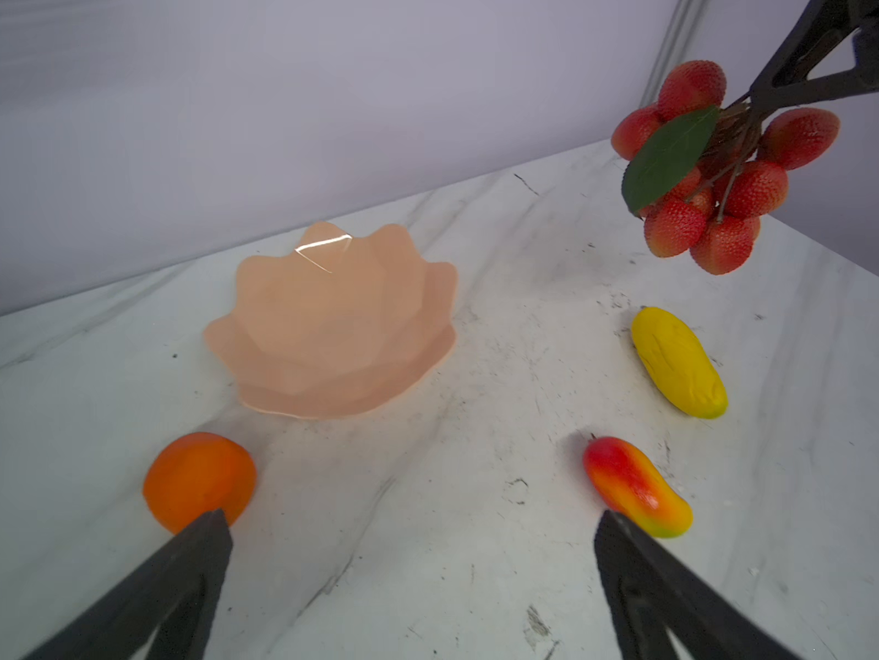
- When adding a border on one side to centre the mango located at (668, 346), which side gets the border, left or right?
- right
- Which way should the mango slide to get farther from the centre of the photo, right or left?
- right
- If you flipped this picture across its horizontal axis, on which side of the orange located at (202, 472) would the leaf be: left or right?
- right
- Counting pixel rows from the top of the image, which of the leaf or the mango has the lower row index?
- the leaf
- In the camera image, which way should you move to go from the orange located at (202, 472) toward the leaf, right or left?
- right
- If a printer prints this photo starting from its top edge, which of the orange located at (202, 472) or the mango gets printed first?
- the mango
